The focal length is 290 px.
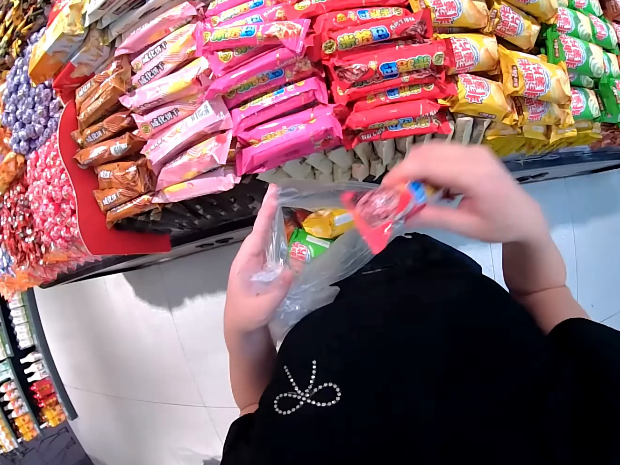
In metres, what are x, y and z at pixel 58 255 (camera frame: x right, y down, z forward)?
(-0.621, 0.042, 0.503)

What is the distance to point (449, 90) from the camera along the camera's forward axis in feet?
0.89

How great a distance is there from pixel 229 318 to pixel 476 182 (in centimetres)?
25.2

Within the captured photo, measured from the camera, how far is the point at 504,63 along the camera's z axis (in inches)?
9.25

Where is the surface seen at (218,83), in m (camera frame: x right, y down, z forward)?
(-0.098, -0.161, 0.269)

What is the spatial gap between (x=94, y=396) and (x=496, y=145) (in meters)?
2.85

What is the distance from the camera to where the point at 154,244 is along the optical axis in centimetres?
51.3

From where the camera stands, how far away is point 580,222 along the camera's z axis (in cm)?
112.0

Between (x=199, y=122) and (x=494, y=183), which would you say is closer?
(x=494, y=183)

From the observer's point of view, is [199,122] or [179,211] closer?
[199,122]

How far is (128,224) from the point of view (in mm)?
416

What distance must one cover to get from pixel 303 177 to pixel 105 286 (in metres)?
2.07

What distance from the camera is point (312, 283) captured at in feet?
0.97

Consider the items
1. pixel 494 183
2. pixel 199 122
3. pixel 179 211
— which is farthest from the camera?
pixel 179 211

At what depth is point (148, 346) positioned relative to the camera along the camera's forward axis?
5.305 feet

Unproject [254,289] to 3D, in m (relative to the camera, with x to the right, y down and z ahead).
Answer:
(-0.050, 0.051, 0.254)

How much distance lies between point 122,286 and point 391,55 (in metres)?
2.09

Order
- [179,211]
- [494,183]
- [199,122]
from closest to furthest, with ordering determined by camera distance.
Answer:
1. [494,183]
2. [199,122]
3. [179,211]

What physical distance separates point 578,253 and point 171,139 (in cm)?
193.1

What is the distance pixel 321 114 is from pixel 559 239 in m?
1.74

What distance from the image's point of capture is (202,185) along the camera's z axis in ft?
1.15

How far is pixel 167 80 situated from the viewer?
0.28m
